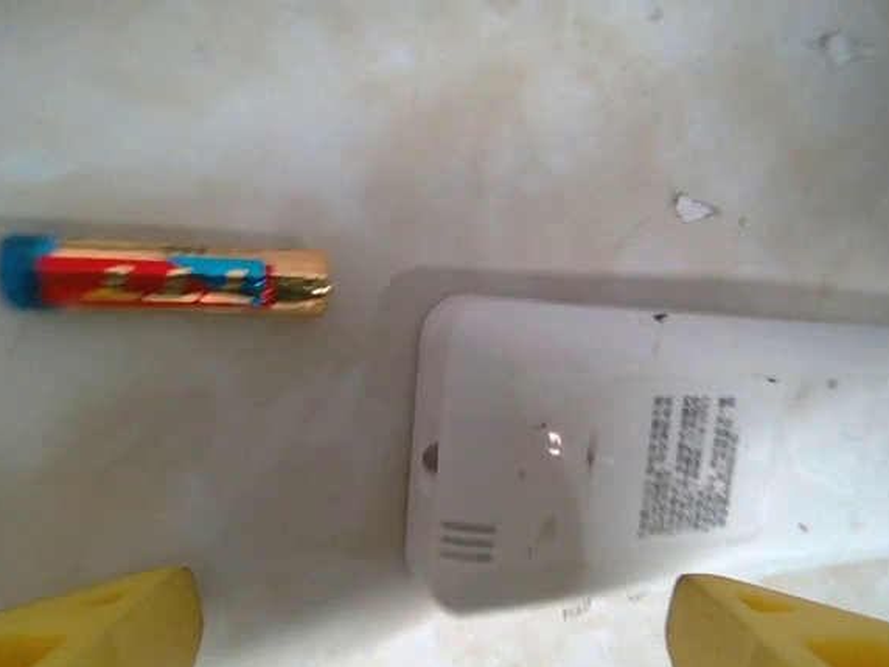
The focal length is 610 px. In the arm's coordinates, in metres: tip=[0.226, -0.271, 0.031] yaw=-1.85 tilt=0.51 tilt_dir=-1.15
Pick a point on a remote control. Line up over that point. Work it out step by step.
Remote control: pixel (658, 451)
Spot straight below the gripper: (419, 584)
Error right in the image ≈ 0.042 m
Error up in the image ≈ 0.019 m
Image right, in the arm's axes = (cos(yaw), sin(yaw)) = (cos(-1.85), sin(-1.85)) = (-0.276, -0.961)
Image up, in the arm's axes = (-sin(yaw), cos(yaw)) = (0.961, -0.276)
Move = error right · image right + error up · image up = 0.042 · (-0.276, -0.961) + 0.019 · (0.961, -0.276) = (0.007, -0.046) m
New position = tip + move = (0.226, -0.271) + (0.007, -0.046) = (0.233, -0.317) m
Distance to move = √(0.007² + (-0.046)²) = 0.047 m
Lined up before moving (within 0.02 m)? 0.047 ≥ 0.02, so no
